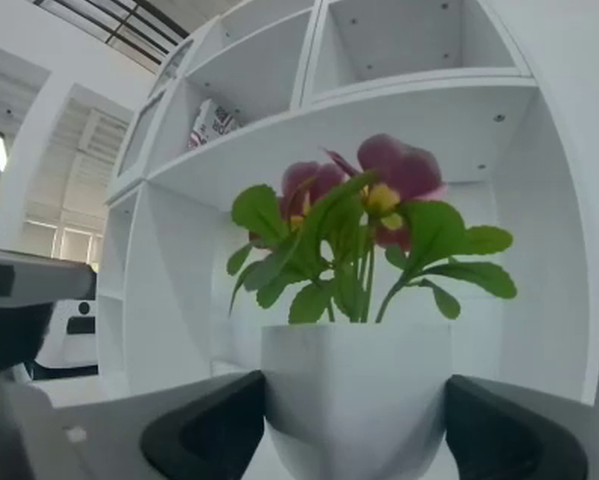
Now determine: the point at (157, 317) or the flower pot at (355, 406), which is farther from the camera? -> the point at (157, 317)
I want the one farther from the camera, the point at (159, 147) or the point at (254, 435). -> the point at (159, 147)
Which lies at the greater depth: the point at (199, 373) or the point at (546, 353)? -> the point at (199, 373)
camera to the point at (227, 305) distance pls
In cm, please. A rough figure will do. -> 67cm
Next, the distance between the flower pot at (355, 406) and the point at (254, 435). In cm, please. A rough figure will do. -> 4cm
